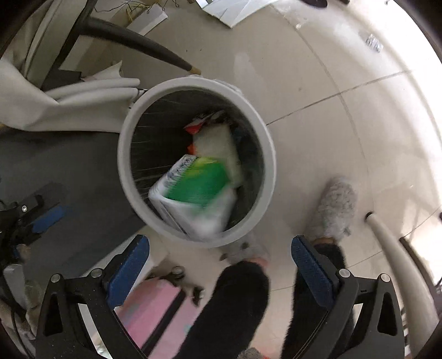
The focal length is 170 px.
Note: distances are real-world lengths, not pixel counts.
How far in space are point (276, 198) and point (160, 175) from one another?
30.8 cm

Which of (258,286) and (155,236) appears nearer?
(258,286)

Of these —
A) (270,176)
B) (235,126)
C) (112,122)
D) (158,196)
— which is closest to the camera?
(270,176)

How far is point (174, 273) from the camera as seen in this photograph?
2.093ft

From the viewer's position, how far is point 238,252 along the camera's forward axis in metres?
0.44

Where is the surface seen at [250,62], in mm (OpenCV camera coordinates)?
(75, -316, 351)

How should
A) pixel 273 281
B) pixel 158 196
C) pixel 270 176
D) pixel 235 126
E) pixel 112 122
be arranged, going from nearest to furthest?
pixel 270 176 → pixel 158 196 → pixel 235 126 → pixel 112 122 → pixel 273 281

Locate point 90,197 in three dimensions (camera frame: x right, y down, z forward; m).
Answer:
(-0.319, 0.027, 0.329)

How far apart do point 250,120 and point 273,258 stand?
49.6 cm

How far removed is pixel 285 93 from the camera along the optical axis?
1.178 feet

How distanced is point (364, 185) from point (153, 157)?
21.55 inches

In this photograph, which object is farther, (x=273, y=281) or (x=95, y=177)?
(x=273, y=281)

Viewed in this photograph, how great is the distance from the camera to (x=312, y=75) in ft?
1.05

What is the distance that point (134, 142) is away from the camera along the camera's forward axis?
246 millimetres

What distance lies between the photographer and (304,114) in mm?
363

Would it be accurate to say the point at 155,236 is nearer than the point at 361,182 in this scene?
No

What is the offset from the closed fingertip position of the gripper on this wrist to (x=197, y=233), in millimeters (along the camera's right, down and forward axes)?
(-35, 33, 113)

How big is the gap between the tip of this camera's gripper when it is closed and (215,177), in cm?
15.6

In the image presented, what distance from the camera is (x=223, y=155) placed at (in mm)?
302

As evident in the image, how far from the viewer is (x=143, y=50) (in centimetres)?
19.8

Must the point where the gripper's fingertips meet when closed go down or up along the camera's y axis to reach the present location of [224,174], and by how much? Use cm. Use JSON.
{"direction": "up", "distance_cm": 5.5}

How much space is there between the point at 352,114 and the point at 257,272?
19.23 inches

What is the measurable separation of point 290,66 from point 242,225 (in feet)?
1.31

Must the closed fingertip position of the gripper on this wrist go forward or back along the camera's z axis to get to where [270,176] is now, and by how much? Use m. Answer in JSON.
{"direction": "forward", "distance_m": 0.046}

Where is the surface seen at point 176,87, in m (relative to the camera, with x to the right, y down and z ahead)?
(-0.056, -0.123, 0.184)

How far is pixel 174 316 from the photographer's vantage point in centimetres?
47.1

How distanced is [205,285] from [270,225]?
0.42 m
